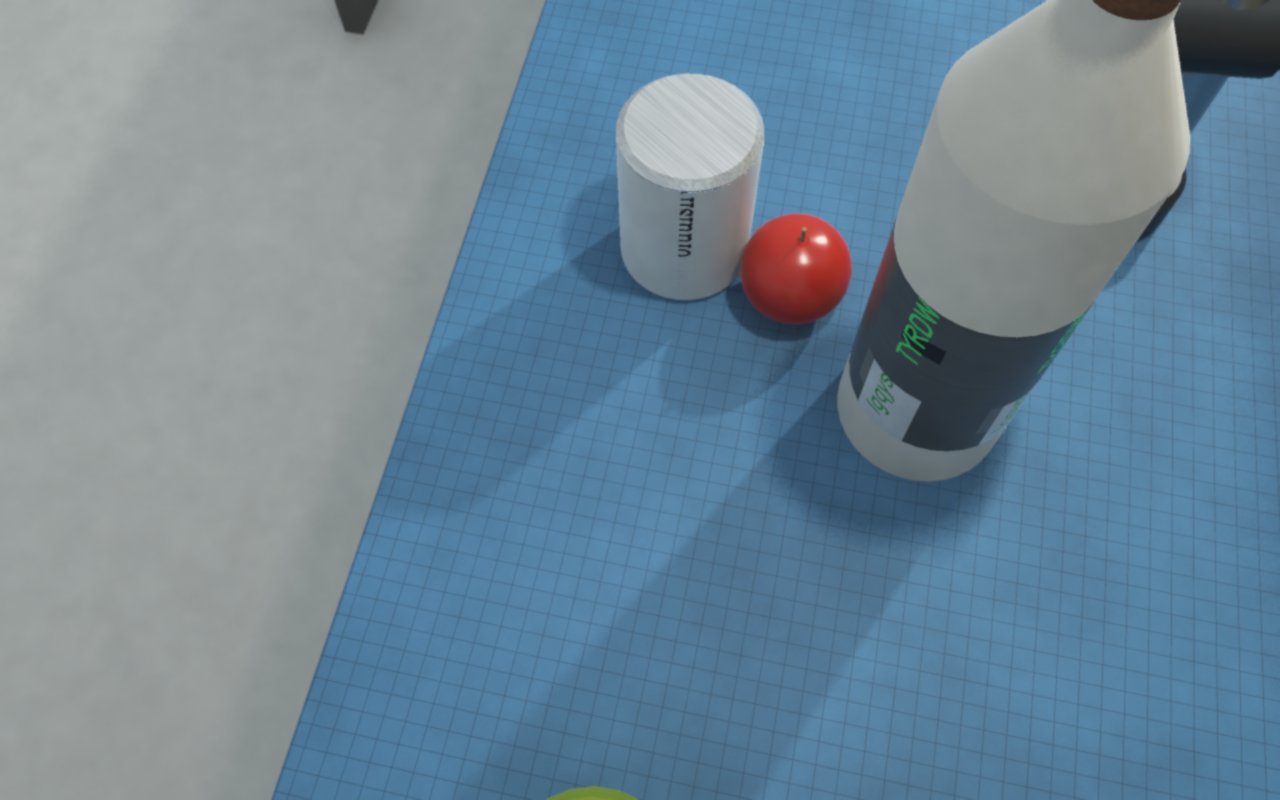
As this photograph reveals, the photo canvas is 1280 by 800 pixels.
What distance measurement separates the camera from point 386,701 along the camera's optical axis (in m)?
0.531

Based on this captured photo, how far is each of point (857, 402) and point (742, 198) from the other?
11.9cm

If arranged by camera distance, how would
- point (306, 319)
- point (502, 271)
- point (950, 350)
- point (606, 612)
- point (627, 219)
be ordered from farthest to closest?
point (306, 319) → point (502, 271) → point (627, 219) → point (606, 612) → point (950, 350)

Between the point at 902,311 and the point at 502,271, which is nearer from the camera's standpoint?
the point at 902,311

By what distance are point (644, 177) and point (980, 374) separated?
7.30 inches

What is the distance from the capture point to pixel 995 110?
1.199 feet

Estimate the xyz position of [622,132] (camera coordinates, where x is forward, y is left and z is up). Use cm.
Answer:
(54.4, 0.9, 13.2)

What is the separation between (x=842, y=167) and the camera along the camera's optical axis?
66.9 cm

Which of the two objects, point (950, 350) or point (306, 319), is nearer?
point (950, 350)

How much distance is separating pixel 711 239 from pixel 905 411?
13.6 cm

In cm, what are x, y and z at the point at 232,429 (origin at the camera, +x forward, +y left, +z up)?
(163.9, 60.8, -4.4)

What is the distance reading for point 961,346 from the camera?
17.86 inches

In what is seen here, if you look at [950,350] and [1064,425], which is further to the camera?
[1064,425]

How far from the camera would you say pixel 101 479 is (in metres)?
1.606

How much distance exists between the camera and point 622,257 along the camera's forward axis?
0.635m

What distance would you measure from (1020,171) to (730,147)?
0.647 feet

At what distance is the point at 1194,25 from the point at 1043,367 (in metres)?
0.179

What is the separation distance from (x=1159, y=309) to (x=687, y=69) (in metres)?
0.319

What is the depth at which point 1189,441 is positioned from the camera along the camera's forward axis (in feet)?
1.926

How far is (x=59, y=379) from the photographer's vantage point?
1.679m

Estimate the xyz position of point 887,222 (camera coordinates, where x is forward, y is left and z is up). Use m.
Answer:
(0.651, -0.147, 0.105)

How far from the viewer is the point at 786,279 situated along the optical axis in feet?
1.892

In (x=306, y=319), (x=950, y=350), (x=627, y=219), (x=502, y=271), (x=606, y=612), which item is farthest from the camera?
(x=306, y=319)
